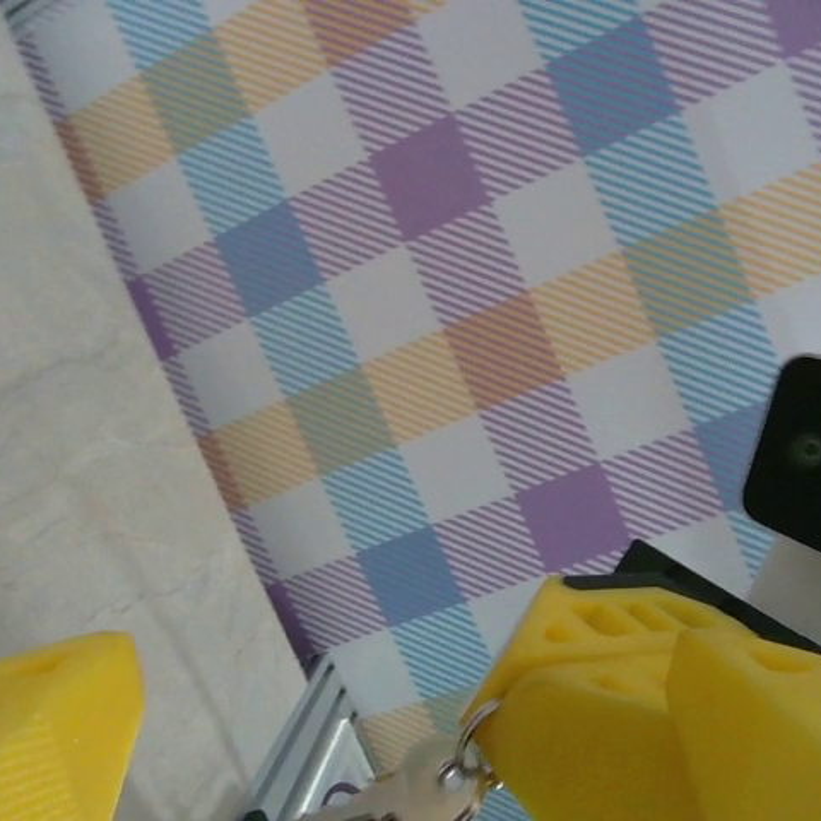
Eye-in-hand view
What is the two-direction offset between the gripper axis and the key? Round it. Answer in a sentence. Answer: For a straight-on approach to the key, shift the end effector 0 centimetres to the right and 2 centimetres down.
